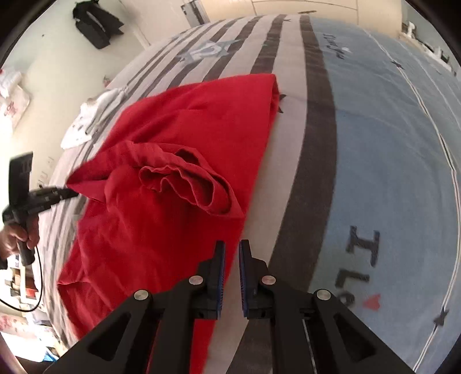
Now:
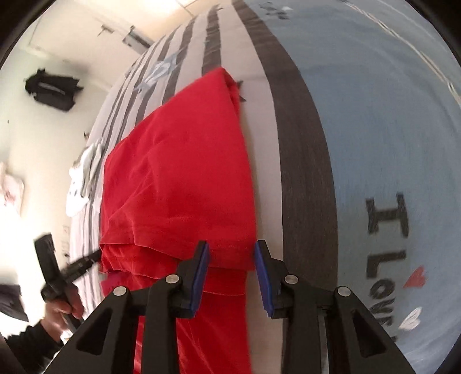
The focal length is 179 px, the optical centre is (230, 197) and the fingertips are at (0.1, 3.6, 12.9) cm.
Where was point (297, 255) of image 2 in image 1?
[287, 252]
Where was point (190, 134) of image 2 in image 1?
[223, 116]
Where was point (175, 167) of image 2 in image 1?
[198, 136]
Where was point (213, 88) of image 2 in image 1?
[259, 88]
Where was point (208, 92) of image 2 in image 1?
[252, 89]
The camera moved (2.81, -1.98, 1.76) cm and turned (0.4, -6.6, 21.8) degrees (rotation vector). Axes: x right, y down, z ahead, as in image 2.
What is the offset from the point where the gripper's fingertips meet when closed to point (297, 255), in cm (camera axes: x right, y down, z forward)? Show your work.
Match in image 1: (287, 252)
Lens distortion: too large to triangulate
Estimated depth ≈ 11.4 cm
Right of the camera ≈ 4.7 cm
Down from the camera ≈ 4.1 cm
Offset = (right, down, depth) − fingertips = (4.7, 4.1, 11.4) − (0.1, 3.6, 12.9) = (4.6, 0.5, -1.5) cm
Between the fingers? maybe
